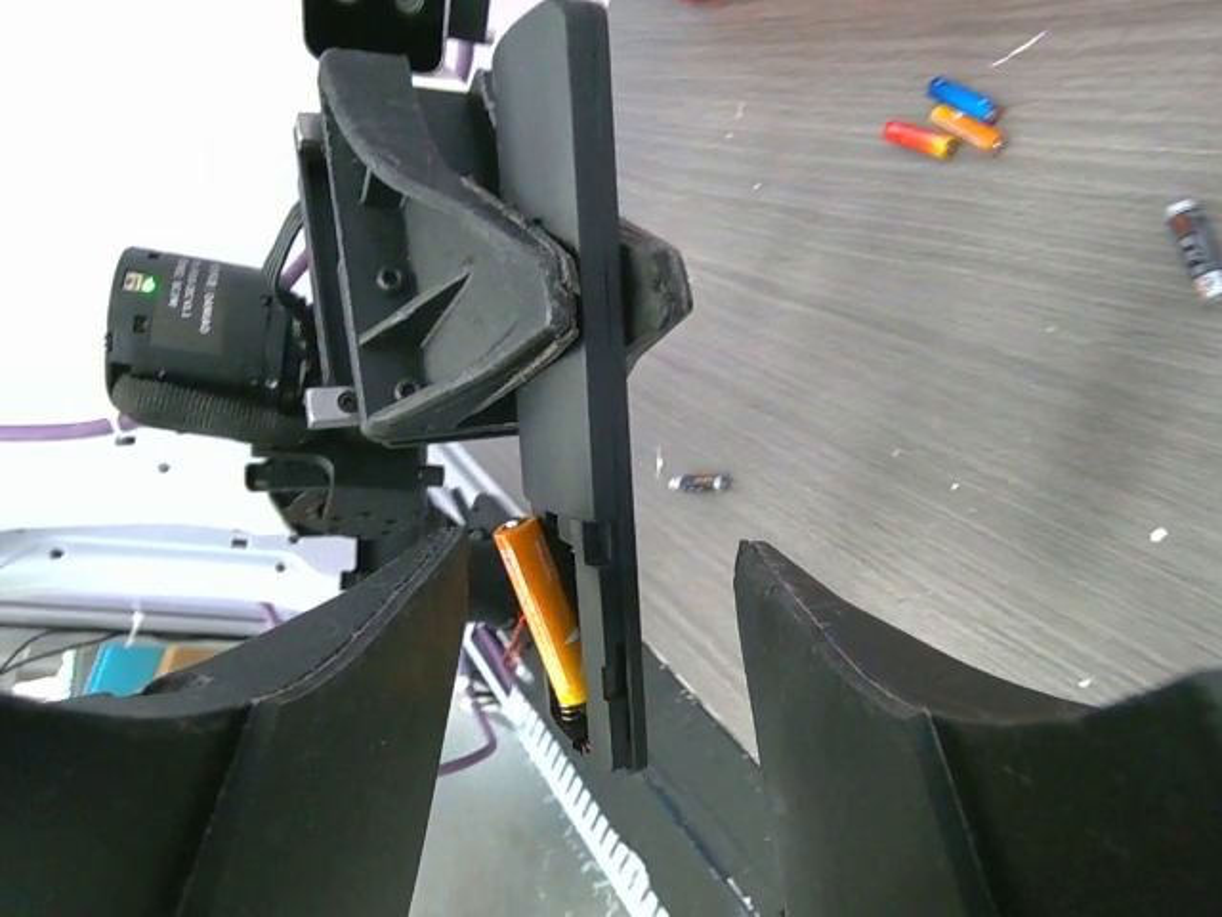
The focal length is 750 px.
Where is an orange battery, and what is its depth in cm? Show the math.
Position in the image: (520, 539)
Opposite edges: (513, 519), (582, 706)
Span in the image = √((582 − 513)² + (706 − 519)²) = 199 px
True span ≈ 4.4 cm
Depth = focal length × true span / span in the image = 750 × 4.4 / 199 = 16.6 cm
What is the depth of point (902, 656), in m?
0.09
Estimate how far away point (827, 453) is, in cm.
39.2
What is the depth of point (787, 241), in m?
0.44
